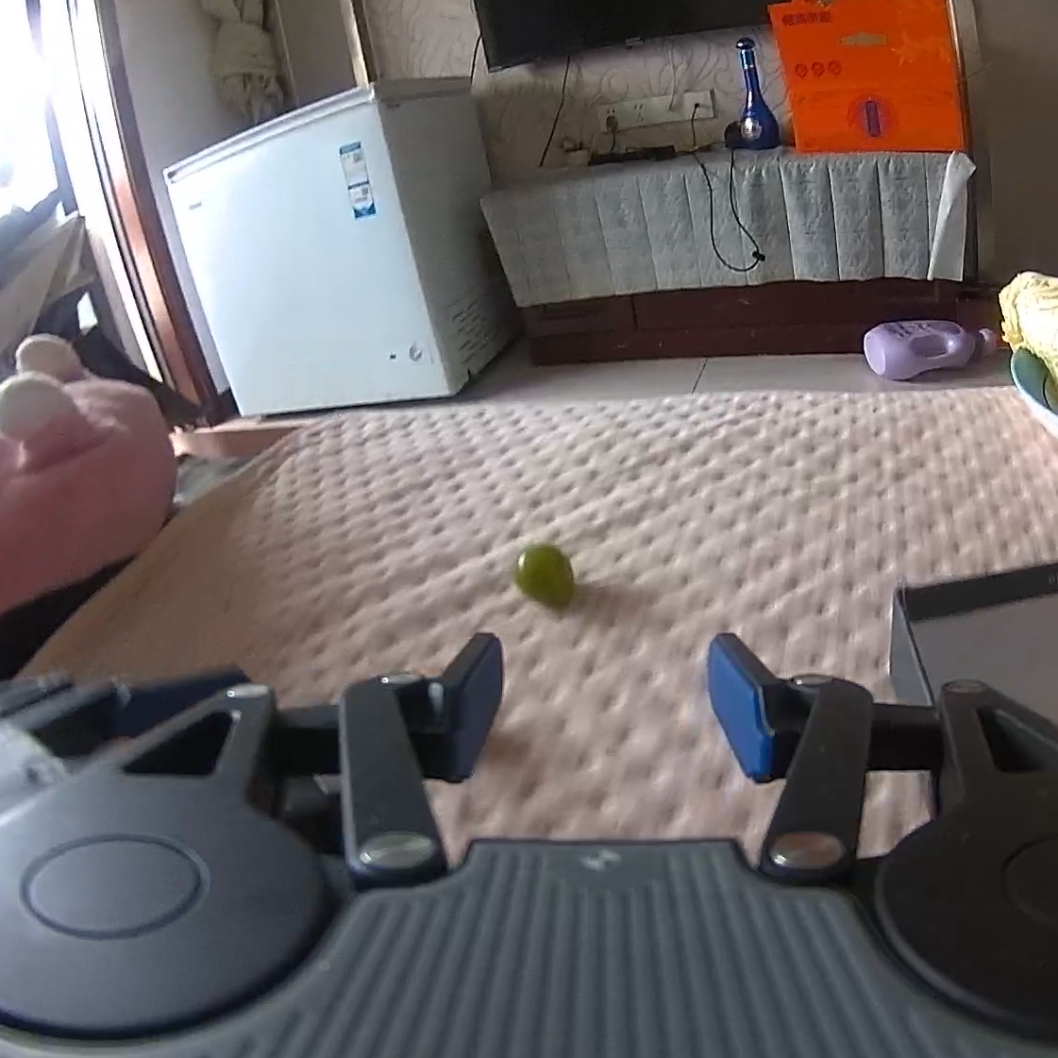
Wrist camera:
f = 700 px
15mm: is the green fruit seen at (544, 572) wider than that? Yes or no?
Yes.

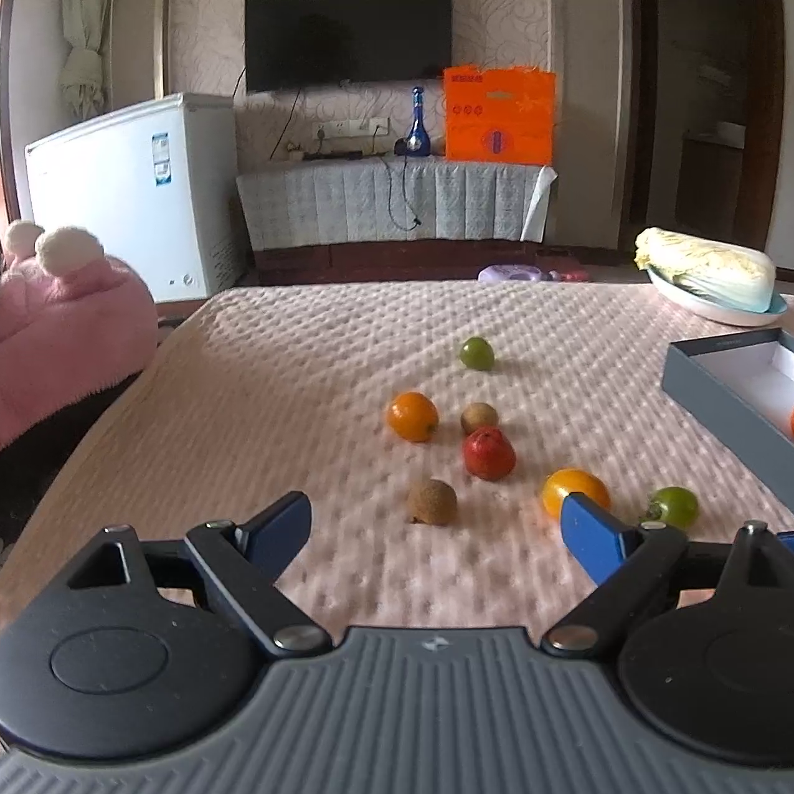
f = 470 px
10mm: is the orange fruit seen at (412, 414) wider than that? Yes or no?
Yes.

